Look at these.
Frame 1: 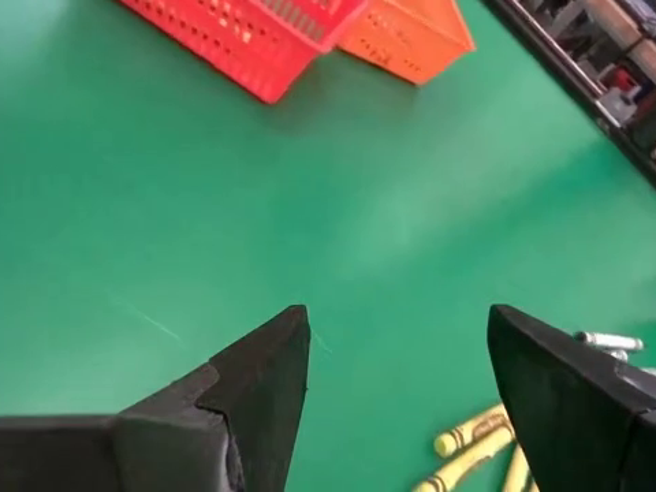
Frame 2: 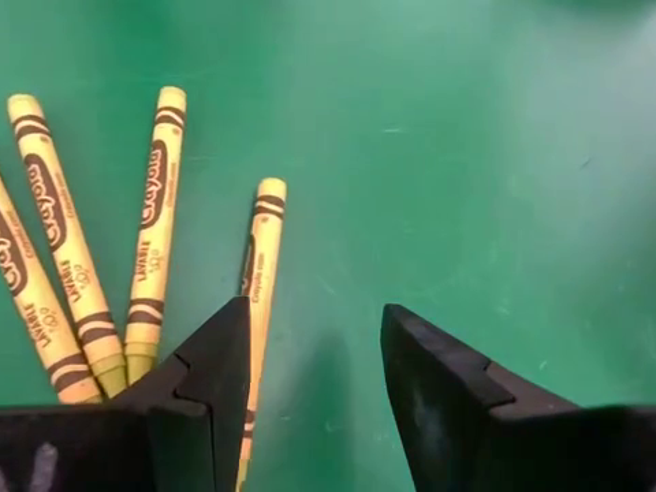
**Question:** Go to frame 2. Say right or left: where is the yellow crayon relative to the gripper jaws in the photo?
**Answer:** left

